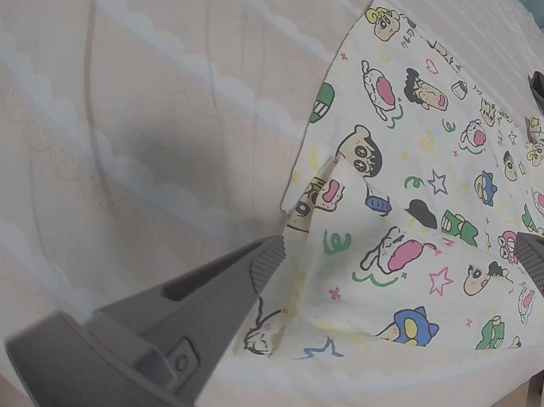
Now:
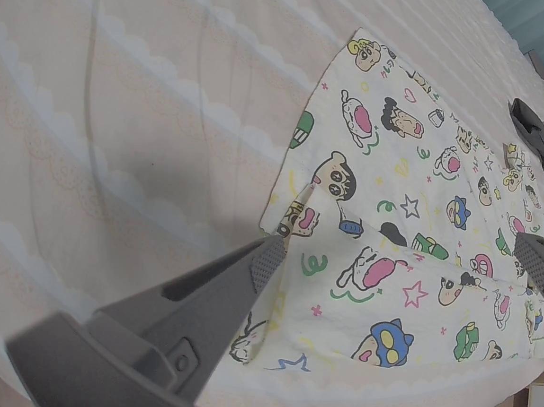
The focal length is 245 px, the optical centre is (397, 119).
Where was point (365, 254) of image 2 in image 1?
[392, 234]
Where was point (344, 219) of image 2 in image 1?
[370, 194]
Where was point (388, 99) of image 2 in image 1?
[410, 70]
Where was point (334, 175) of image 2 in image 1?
[358, 150]
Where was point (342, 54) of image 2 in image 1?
[359, 23]
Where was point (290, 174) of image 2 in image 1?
[312, 150]
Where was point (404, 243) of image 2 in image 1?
[433, 222]
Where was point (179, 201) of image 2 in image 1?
[192, 185]
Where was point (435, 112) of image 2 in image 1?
[458, 84]
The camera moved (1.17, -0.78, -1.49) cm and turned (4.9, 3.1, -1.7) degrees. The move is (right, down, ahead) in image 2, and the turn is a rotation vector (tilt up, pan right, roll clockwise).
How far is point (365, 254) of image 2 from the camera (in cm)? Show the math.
Match in image 1: (392, 234)
Lens distortion: too large to triangulate
Estimated depth ≈ 16.5 cm
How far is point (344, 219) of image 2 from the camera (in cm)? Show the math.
Match in image 1: (370, 194)
Lens distortion: too large to triangulate
Estimated depth ≈ 16.4 cm
